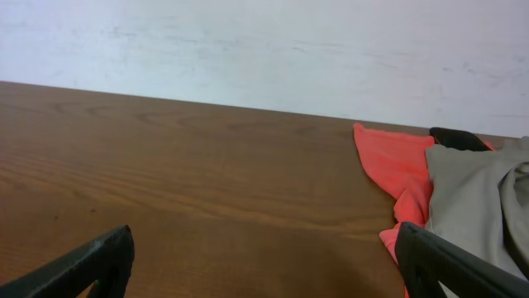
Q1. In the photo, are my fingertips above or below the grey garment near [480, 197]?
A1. below

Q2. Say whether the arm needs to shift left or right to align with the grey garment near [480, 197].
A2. right

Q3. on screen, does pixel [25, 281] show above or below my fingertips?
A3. below

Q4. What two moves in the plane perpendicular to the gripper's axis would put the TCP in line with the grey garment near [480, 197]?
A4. 24.1 centimeters to the right; 10.1 centimeters down

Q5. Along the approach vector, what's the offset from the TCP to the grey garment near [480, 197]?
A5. ~17.5 centimeters

